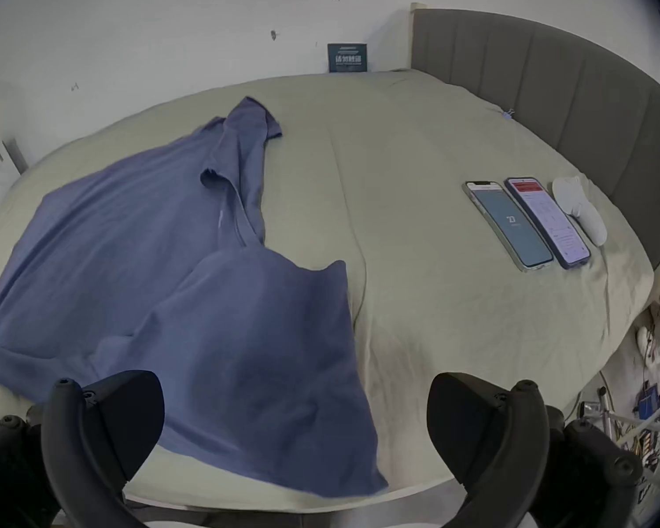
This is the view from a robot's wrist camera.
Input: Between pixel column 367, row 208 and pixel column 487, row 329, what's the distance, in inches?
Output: Around 6.8 inches
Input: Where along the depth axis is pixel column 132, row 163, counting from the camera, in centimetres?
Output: Around 35.8 centimetres
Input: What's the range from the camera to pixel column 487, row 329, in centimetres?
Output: Around 18.4 centimetres
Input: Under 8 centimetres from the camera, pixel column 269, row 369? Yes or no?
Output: No
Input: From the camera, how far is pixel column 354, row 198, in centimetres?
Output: Around 28.0 centimetres
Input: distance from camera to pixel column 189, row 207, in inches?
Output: Around 10.6 inches
